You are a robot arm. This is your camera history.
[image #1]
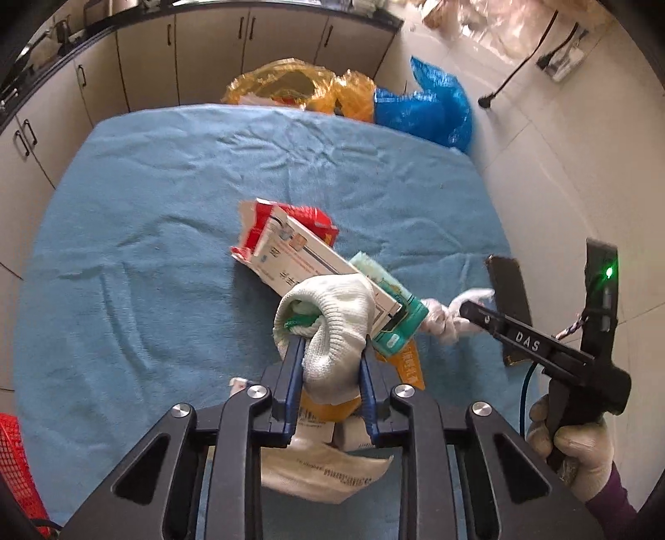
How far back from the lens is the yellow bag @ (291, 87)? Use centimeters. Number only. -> 66.2
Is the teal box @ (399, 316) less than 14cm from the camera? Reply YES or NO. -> NO.
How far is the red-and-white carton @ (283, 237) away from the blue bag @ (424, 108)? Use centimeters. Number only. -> 58.5
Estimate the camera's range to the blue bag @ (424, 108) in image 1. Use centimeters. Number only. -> 51.6
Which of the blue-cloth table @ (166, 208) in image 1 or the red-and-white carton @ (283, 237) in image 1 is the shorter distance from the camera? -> red-and-white carton
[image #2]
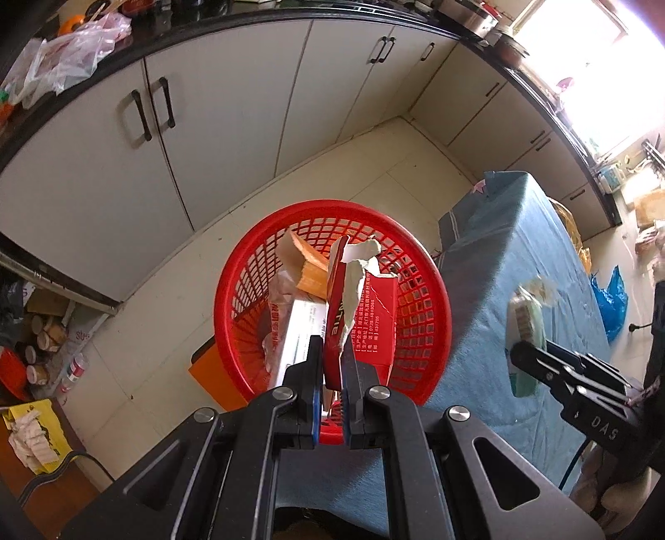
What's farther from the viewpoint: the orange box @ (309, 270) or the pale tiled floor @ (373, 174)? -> pale tiled floor
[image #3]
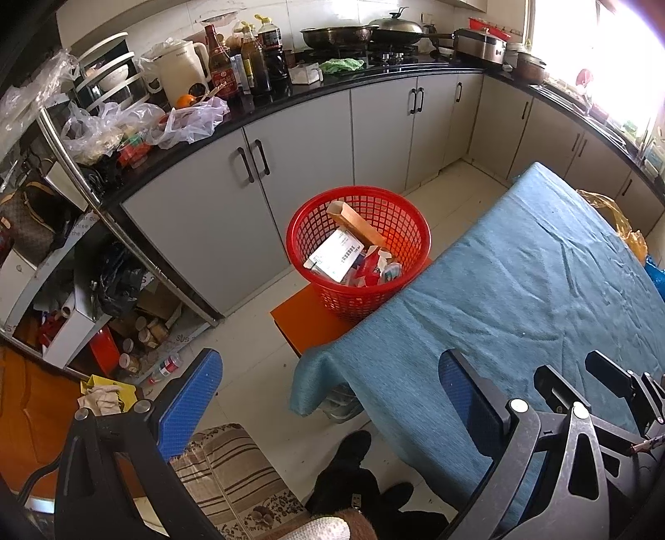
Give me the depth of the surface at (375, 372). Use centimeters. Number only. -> 25.9
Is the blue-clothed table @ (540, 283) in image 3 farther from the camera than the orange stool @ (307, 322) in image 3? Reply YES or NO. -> NO.
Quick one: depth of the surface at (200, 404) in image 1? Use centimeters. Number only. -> 16.6
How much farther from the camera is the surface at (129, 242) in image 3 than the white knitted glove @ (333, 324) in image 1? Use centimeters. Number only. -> 46.7
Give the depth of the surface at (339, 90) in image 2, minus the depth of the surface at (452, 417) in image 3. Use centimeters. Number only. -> 51.2
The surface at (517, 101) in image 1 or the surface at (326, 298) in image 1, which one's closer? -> surface at (326, 298) in image 1
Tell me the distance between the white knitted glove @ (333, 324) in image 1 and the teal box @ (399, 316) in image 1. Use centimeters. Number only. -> 10.7
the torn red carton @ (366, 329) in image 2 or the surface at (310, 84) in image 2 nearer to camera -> torn red carton @ (366, 329) in image 2
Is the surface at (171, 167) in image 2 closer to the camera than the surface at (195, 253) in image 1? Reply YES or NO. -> NO.
